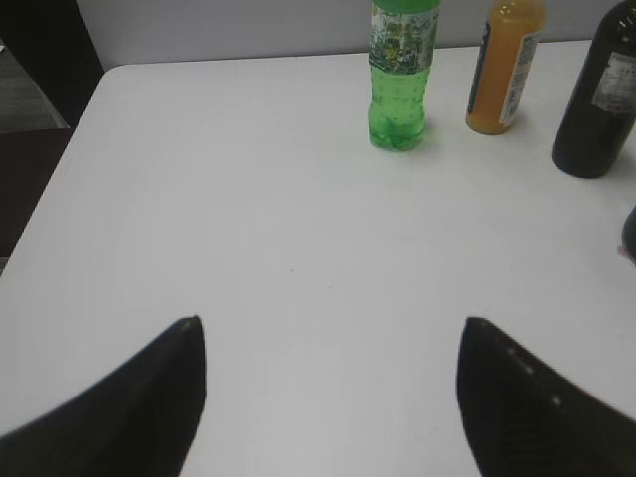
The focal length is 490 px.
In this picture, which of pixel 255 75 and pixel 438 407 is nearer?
pixel 438 407

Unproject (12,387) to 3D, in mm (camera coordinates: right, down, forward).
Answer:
(-232, 122, 370)

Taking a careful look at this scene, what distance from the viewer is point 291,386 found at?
35.8 centimetres

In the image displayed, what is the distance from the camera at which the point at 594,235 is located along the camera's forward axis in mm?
437

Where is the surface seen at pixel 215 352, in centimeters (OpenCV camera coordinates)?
(-8.3, 9.9, 38.1)

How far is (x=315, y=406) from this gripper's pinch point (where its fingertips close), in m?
0.246

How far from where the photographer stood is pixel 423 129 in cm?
56.0

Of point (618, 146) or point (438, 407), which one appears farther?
point (618, 146)

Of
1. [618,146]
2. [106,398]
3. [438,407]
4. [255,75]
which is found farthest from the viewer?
[255,75]

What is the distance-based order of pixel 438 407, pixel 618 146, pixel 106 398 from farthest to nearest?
pixel 618 146 > pixel 438 407 > pixel 106 398

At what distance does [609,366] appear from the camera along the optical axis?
353 mm

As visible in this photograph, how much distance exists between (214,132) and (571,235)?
39.6 centimetres

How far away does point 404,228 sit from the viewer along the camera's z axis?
458 mm

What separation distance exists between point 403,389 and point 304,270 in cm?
13.3

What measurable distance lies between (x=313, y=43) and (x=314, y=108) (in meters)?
0.136

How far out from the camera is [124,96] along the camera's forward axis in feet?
2.111

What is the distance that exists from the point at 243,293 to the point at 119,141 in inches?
11.05

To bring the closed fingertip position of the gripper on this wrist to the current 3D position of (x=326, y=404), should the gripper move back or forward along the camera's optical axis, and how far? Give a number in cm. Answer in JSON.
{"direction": "forward", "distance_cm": 22.7}

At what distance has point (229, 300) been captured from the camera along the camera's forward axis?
1.355ft

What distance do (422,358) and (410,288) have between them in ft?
0.209

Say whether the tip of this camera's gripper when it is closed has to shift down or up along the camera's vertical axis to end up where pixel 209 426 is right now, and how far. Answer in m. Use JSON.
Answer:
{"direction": "down", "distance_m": 0.108}

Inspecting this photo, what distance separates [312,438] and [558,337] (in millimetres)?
199

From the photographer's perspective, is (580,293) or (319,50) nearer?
(580,293)

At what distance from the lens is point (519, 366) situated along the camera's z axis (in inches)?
3.67

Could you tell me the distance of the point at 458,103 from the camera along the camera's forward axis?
0.593m

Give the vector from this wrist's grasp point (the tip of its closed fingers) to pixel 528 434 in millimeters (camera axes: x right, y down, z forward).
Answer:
(33, 4, -35)

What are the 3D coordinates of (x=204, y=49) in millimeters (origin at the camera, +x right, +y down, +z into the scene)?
(-164, -246, 689)
